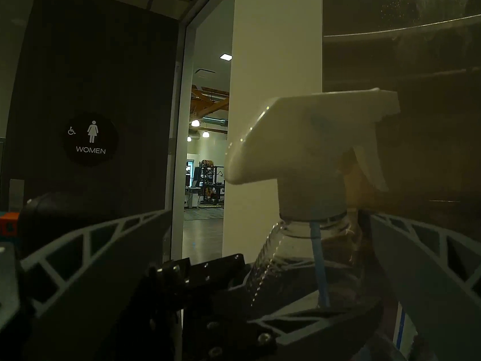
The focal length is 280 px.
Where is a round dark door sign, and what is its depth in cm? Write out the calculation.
Pixel: (88, 134)
Edge pixels: (63, 144), (117, 133)
Size in the image = sqrt((117 - 63)^2 + (144 - 133)^2) = 55 px
Physical size: about 29.7 cm
Distance = focal length * physical size / size in the image = 280 * 29.7 / 55 = 151.2 cm
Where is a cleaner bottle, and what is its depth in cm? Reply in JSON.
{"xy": [298, 138], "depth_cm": 11.8}
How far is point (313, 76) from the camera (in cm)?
35.4
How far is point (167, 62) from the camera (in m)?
1.821
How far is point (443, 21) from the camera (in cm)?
17.2
